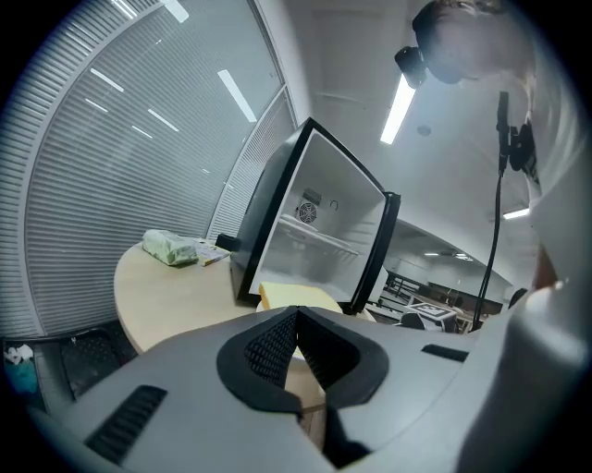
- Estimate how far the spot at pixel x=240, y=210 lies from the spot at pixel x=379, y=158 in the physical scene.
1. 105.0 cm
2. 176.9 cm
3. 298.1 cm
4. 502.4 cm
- 3.
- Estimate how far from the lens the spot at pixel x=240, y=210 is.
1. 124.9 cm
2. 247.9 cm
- 1.
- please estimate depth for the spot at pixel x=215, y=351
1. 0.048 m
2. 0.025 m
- 1.
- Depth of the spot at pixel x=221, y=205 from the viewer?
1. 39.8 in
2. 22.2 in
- 1.
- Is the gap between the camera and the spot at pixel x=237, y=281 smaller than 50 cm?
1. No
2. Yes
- 2.
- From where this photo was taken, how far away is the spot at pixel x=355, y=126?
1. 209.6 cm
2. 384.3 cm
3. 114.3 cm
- 1.
